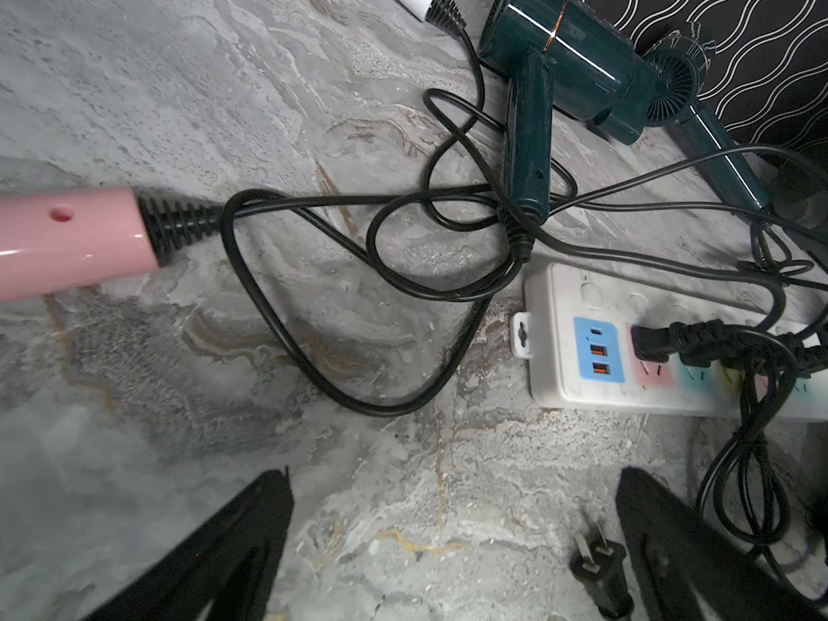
* **TCP approach offset of the black plug seen at (596, 565):** 0.038 meters
* **the white power strip seen at (586, 307) horizontal offset from tool tip:** Right 0.079 meters
* **approach-axis distance from the jaw tips to the white power strip seen at (586, 307):** 0.123 meters
